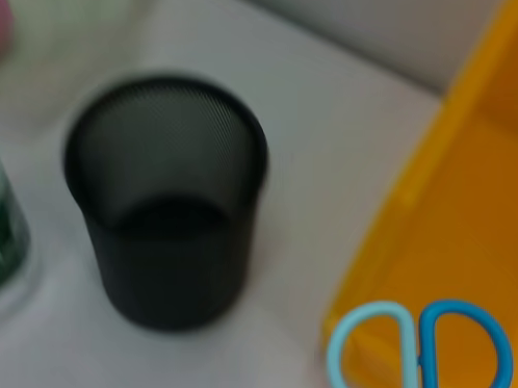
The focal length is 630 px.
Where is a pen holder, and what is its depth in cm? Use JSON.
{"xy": [170, 191], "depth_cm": 34.6}
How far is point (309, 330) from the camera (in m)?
0.340
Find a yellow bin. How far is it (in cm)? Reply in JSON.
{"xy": [493, 191], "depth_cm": 40.4}
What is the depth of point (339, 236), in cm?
37.3
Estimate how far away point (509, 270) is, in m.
0.375
